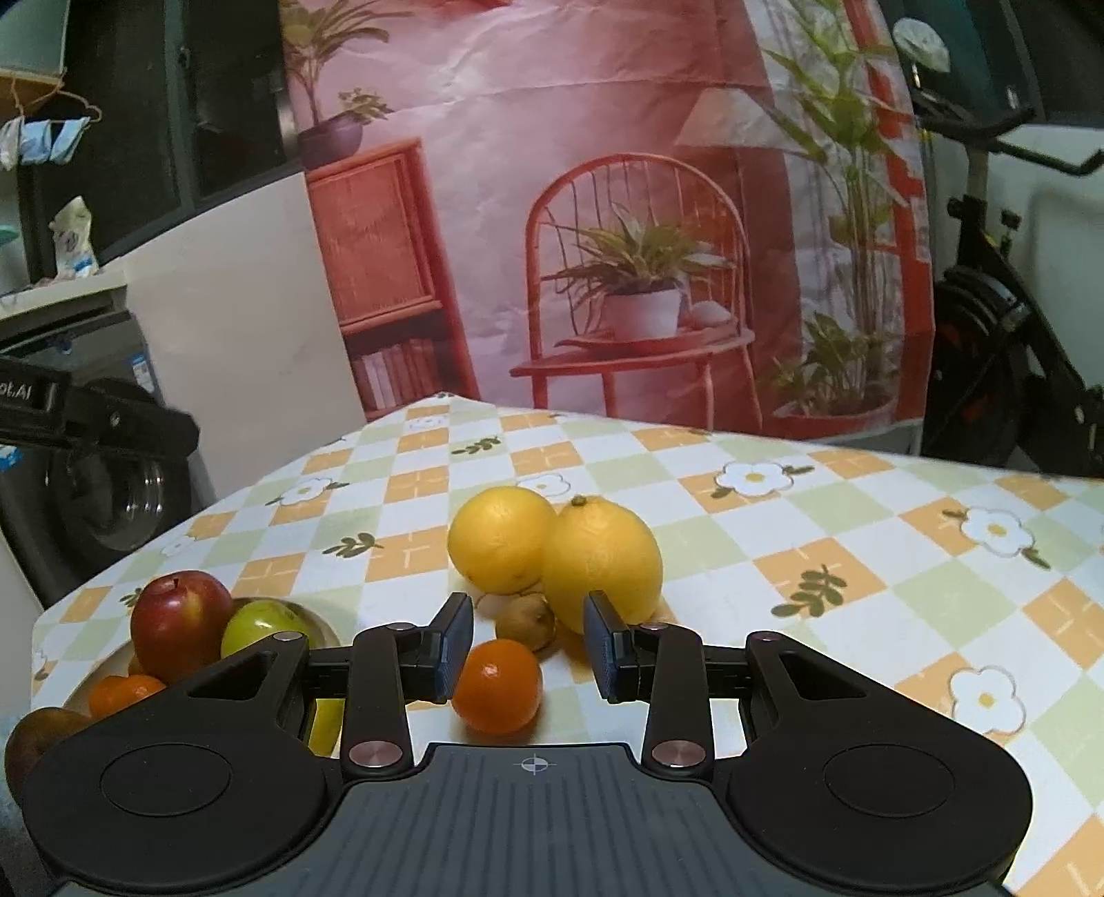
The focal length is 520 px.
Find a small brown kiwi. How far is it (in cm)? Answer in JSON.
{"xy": [526, 621], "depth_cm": 22.1}
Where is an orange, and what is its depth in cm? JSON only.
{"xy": [496, 699], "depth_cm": 17.6}
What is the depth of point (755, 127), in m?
0.692
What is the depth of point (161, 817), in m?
0.037
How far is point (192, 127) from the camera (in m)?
0.931
